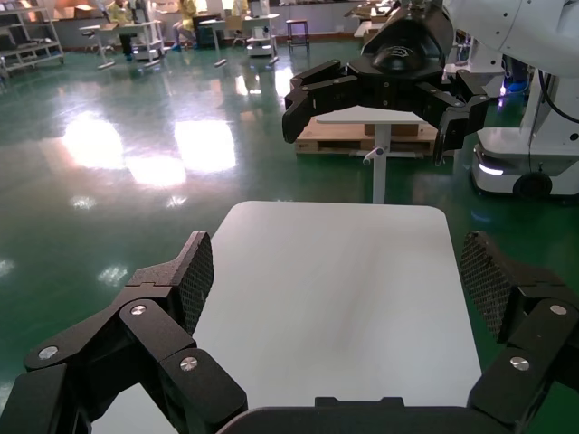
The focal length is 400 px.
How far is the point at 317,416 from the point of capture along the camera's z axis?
71mm

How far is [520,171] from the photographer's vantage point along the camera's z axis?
7.302 ft

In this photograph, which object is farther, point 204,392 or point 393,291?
point 393,291

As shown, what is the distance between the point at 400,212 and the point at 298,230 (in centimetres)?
26.0

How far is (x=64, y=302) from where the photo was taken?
194.0 centimetres

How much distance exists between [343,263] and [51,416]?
29.29 inches

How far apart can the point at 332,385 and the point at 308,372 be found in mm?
41

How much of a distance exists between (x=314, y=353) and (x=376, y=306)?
0.498 ft

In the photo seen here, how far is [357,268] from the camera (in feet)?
2.588

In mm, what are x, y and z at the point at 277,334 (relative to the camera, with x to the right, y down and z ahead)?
(-20, 198, 664)

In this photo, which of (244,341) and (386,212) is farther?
(386,212)

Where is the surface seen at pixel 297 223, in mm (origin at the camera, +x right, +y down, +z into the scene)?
(18, 16, 918)

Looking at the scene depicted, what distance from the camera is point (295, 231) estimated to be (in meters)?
0.896

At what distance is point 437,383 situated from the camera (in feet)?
1.907

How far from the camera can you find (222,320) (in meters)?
0.689

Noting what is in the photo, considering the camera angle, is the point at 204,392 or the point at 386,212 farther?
the point at 386,212

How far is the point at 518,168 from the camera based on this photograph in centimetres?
222.6

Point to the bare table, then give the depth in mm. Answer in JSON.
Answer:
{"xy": [336, 262], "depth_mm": 807}
